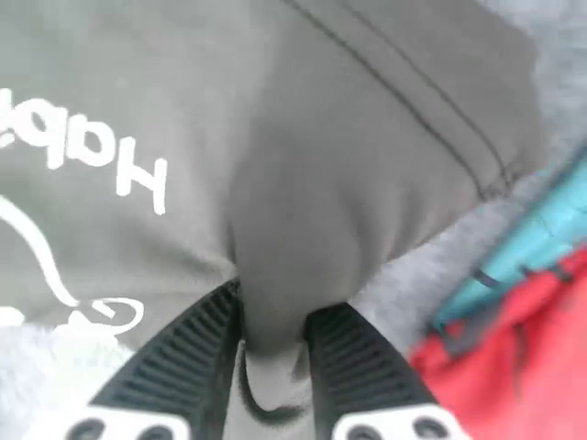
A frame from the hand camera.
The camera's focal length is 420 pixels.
Quick one: depth of pixel (x=443, y=289)? Answer: around 18.1 centimeters
Pixel (x=567, y=237) — depth? Answer: around 14.9 centimeters
Please tell me the depth of pixel (x=504, y=412) as seen from the camera. Answer: around 16.8 centimeters
